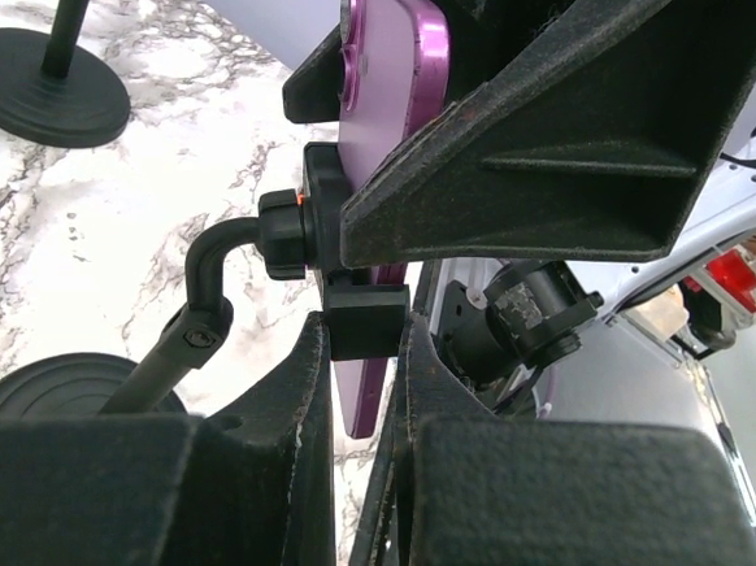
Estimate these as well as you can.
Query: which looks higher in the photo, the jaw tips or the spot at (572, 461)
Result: the jaw tips
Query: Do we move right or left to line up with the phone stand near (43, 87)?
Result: left
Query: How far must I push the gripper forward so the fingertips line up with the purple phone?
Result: 27 mm
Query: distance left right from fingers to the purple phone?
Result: 7 mm to the right
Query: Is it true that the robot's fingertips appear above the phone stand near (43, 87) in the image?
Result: no
